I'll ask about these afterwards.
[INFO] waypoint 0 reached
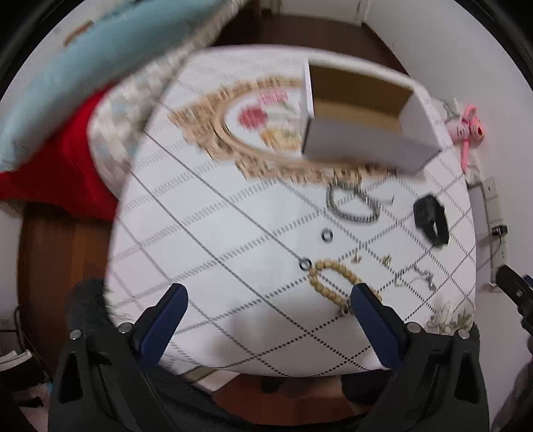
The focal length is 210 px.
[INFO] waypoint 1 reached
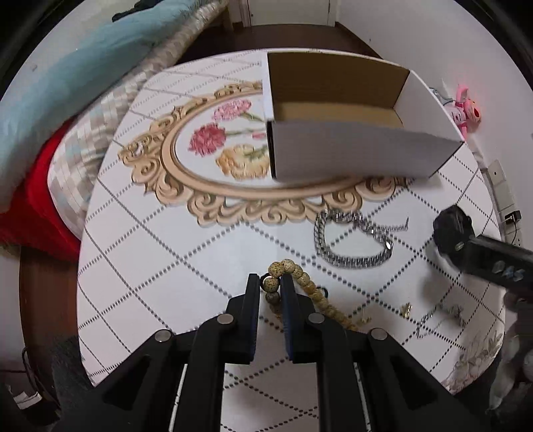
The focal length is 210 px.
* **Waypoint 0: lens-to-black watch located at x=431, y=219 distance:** 7.5 inches
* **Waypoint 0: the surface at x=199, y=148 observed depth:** 9.6 inches
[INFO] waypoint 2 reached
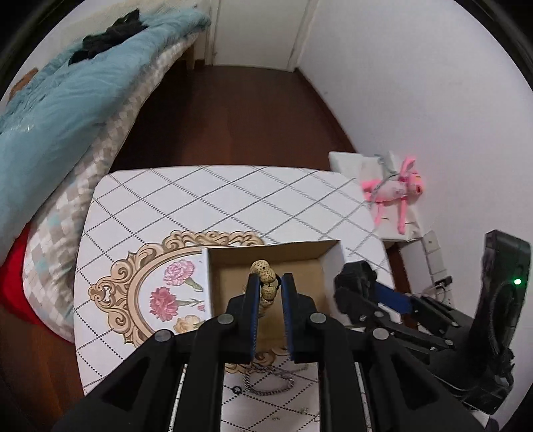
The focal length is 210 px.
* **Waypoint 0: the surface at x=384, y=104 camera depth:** 9.5 inches
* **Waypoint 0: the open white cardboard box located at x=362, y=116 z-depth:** 10.1 inches
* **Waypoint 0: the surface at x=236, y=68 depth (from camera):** 11.3 inches
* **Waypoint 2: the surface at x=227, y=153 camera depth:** 38.7 inches
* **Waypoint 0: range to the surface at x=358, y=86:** 8.8 inches
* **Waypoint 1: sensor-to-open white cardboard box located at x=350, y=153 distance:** 5.6 inches
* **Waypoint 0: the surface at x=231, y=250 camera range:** 8.4 inches
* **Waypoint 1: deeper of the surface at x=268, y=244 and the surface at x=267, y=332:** the surface at x=268, y=244
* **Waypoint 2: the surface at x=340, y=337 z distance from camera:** 2.5 inches
